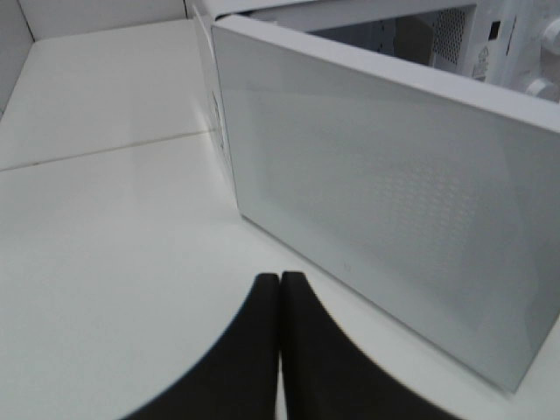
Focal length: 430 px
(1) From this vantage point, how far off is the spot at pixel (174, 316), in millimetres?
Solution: Approx. 470 mm
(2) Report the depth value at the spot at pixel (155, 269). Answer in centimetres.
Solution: Approx. 52.6 cm
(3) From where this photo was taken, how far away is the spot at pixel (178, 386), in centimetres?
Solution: Approx. 6.8 cm
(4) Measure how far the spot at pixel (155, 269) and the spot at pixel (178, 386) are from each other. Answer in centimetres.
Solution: Approx. 48.1 cm
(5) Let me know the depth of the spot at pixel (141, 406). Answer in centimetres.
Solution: Approx. 39.6 cm
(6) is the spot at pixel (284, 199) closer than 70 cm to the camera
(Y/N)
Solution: Y
